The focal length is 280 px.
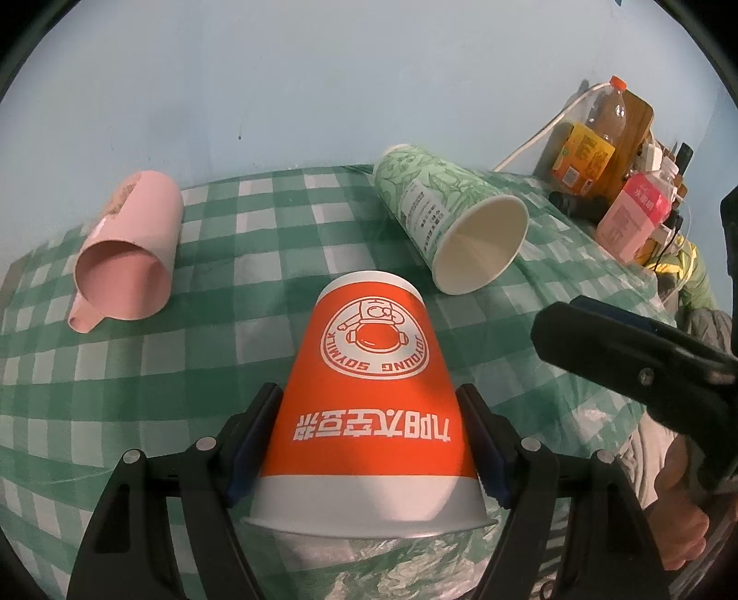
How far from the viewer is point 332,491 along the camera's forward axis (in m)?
0.060

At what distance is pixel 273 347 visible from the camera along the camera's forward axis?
0.162 metres

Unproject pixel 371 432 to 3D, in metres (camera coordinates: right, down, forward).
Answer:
(0.001, 0.033, 0.072)

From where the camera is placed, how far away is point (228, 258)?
19.6cm

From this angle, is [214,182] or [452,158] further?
[452,158]

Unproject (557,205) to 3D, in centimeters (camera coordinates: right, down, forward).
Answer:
(28.8, -15.9, 33.5)

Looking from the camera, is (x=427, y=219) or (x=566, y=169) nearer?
(x=427, y=219)

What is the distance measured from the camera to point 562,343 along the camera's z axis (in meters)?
0.067

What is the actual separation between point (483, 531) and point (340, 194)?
0.978 ft

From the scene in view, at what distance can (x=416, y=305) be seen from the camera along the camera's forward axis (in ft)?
0.414

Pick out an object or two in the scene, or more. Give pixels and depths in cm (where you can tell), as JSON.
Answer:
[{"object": "pink mug", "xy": [134, 258], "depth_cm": 17.0}, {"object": "pink carton", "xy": [631, 216]}, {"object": "orange paper cup", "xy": [369, 402], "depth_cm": 8.0}, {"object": "green leaf-patterned paper cup", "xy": [451, 226], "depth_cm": 15.4}]

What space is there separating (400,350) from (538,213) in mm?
345

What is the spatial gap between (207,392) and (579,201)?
52.9cm

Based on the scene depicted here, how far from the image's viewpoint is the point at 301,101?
22.3 cm

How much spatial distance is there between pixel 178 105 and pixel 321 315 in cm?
25.7

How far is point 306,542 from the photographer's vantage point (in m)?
0.103

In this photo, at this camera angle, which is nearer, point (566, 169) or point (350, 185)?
point (350, 185)

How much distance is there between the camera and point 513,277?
0.236 m
